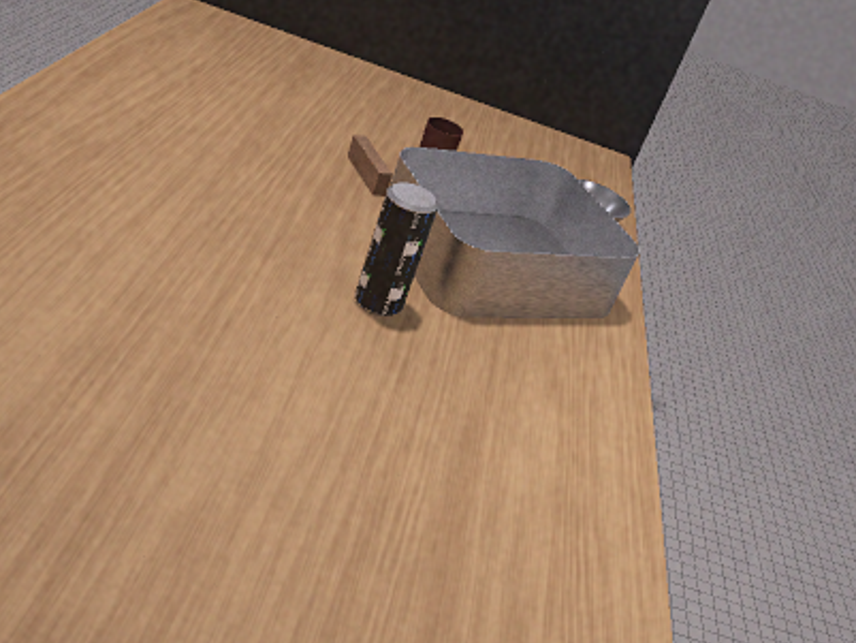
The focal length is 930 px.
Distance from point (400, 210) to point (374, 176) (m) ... 0.287 meters
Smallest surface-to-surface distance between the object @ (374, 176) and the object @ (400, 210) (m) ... 0.209 meters
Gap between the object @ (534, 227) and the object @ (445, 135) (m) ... 0.135 meters
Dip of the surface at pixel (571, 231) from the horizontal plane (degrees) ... 89°
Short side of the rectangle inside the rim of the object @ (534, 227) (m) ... 0.220 meters
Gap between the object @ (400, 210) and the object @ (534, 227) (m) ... 0.037 meters
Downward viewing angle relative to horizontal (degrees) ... 33°
